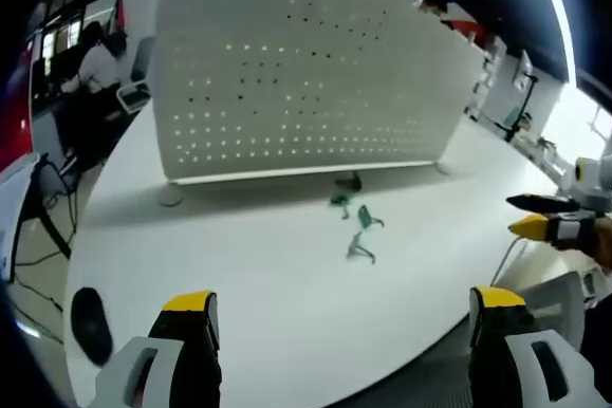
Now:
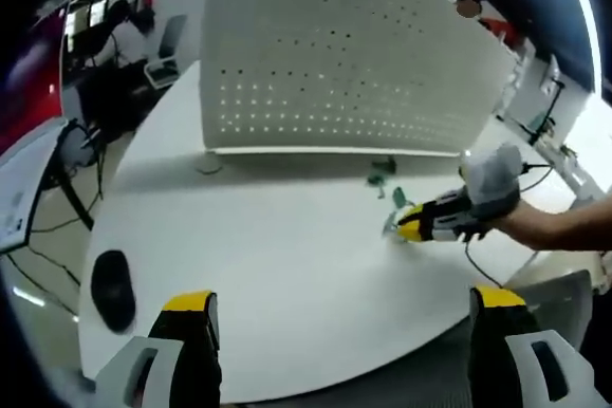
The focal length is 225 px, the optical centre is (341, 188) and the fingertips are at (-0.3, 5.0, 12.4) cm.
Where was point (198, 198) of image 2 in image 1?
[163, 231]
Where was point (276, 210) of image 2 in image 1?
[236, 240]
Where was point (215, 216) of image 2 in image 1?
[178, 249]
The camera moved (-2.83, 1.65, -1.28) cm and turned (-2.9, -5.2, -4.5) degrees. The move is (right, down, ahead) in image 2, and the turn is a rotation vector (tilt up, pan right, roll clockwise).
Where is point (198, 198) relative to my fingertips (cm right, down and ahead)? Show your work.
Match in image 1: (163, 231)
Lens distortion: too large to triangulate
Depth by eye ≈ 28.4 cm
Right of the camera ≈ -21.2 cm
Down from the camera ≈ 1.5 cm
Offset = (right, down, depth) − fingertips = (-21.2, 1.5, 28.4) − (-0.3, 5.0, 12.4) = (-20.9, -3.5, 16.0) cm
Between the fingers? no
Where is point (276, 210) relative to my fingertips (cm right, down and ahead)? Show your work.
Match in image 1: (236, 240)
Lens distortion: too large to triangulate
Depth by eye ≈ 31.1 cm
Right of the camera ≈ -9.3 cm
Down from the camera ≈ 3.2 cm
Offset = (right, down, depth) − fingertips = (-9.3, 3.2, 31.1) − (-0.3, 5.0, 12.4) = (-9.0, -1.8, 18.7) cm
Between the fingers? no
